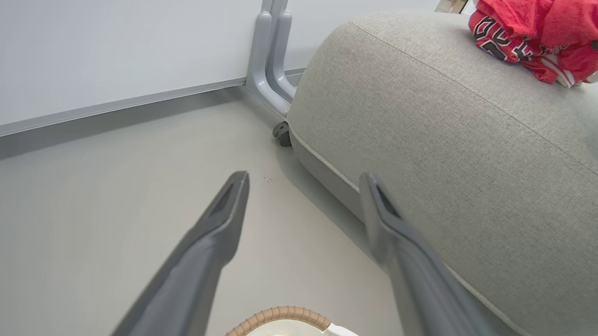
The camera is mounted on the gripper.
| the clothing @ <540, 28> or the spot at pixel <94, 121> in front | The clothing @ <540, 28>. |
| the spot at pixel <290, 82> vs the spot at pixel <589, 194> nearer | The spot at pixel <589, 194>. |
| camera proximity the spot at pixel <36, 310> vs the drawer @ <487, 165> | Drawer not visible. |
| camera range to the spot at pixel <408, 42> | 385 millimetres. |
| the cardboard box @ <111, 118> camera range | No cardboard box in view. |
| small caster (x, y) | <279, 134> |
